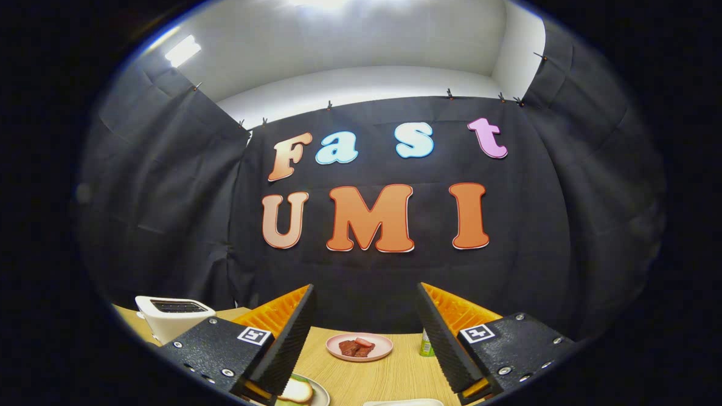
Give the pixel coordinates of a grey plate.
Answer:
[319,403]

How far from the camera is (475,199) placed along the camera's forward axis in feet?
2.448

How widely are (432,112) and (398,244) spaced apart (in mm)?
874

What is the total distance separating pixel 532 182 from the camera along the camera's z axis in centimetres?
68.5

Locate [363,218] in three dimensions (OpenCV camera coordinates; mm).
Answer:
(10, 76, 853)

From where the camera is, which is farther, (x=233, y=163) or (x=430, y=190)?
(x=233, y=163)

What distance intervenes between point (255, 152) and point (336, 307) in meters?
1.302

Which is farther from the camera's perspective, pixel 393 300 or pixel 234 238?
pixel 234 238

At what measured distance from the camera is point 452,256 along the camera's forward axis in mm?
689

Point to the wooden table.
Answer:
[368,377]

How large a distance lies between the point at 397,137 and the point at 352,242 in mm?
645

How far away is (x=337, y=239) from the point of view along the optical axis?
857 millimetres

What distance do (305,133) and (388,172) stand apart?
682 millimetres

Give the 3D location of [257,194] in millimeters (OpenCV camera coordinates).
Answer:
(-659, -62, 1153)

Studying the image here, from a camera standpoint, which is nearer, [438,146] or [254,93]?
[438,146]

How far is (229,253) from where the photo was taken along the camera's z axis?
3.394ft

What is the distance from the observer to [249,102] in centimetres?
202.9

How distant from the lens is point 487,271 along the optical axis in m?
0.620

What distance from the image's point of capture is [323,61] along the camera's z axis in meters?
1.828
